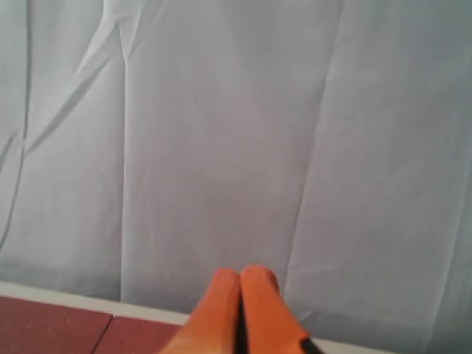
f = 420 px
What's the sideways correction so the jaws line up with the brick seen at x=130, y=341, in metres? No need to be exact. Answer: 0.13 left
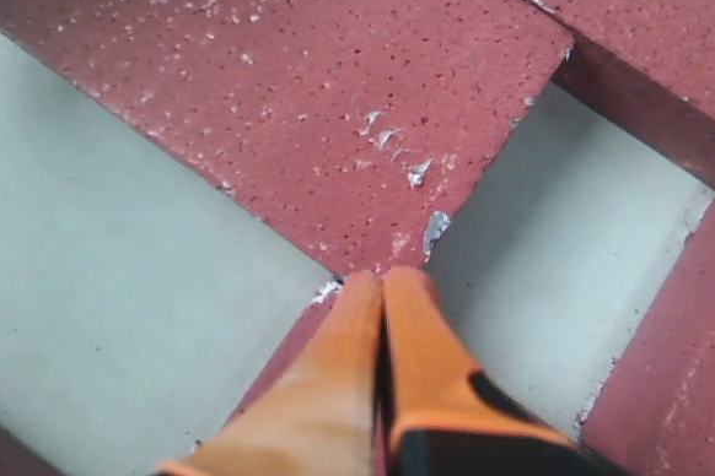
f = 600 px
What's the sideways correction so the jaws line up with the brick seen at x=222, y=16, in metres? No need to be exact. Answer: 0.06 left
